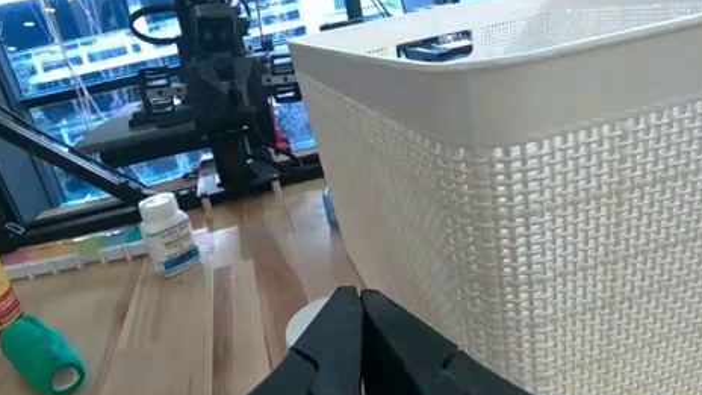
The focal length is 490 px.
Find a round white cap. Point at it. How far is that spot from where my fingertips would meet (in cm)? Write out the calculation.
Where the fingertips would meet: pixel (367, 307), depth ~ 10.9 cm
Round white cap: pixel (161, 206), depth ~ 53.1 cm
Ahead = object depth - fingertip depth = 53.1 - 10.9 = 42.2 cm
Right of the fingertips ~ -18.2 cm
Down from the fingertips ~ -3.7 cm
Total distance = sqrt(ahead**2 + right**2 + down**2) = sqrt(42.2**2 + (-18.2)**2 + (-3.7)**2) = 46.1 cm
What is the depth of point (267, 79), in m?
0.59
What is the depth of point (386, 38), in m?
0.45
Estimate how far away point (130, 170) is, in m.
1.09
